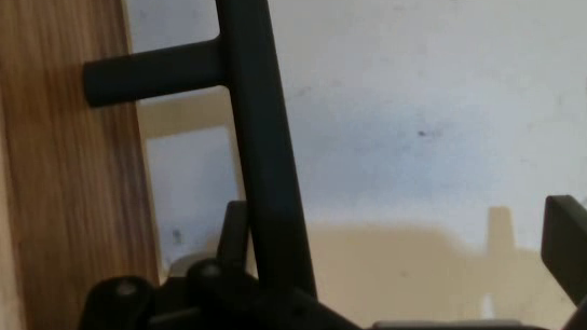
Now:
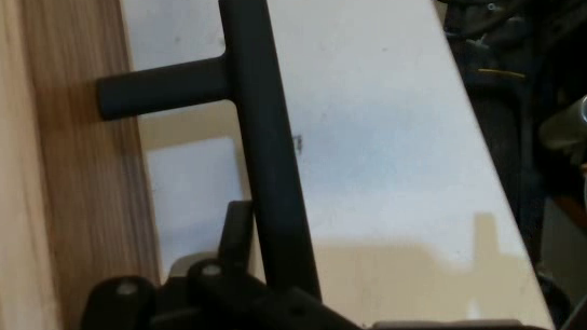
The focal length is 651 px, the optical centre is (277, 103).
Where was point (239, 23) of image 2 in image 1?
moved
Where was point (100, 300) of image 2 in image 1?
on the gripper
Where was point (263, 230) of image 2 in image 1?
moved
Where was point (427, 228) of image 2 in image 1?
out of view
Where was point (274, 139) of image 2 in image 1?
moved
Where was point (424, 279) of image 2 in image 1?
out of view
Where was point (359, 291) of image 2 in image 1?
out of view
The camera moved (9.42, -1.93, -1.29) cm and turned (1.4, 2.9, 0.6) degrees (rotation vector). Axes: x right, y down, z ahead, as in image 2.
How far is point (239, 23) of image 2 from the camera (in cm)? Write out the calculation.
Match in image 1: it moved, so can't triangulate
Depth by eye ≈ 18.9 cm
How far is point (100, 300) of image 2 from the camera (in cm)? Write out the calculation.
Match in image 1: it moves with the camera, so can't triangulate
Depth by eye ≈ 11.9 cm
